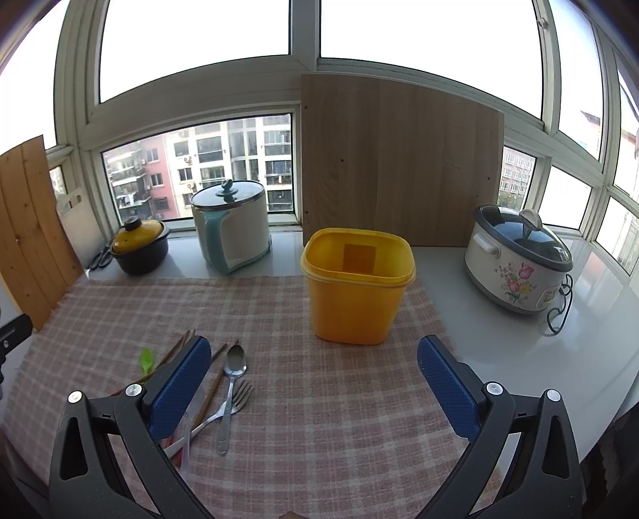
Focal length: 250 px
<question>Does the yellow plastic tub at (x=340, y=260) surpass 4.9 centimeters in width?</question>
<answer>yes</answer>
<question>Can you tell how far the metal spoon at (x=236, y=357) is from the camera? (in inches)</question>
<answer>12.9</answer>
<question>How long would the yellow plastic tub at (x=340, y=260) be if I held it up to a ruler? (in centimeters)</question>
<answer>17.1</answer>
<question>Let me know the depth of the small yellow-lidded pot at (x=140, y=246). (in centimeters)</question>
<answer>45.9</answer>
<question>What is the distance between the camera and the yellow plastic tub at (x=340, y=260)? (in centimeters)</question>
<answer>39.4</answer>
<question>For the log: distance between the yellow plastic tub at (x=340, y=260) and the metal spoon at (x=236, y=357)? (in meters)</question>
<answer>0.221</answer>
